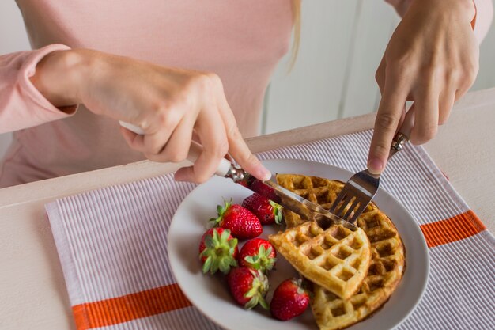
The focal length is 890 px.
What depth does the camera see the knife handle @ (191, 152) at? 672 mm
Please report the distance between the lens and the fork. 744 mm
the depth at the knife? 716 mm
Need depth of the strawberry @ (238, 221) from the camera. 694 mm
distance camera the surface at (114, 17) 863 mm
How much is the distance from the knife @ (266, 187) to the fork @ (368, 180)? 90 mm
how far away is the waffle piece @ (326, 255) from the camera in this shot 693 mm
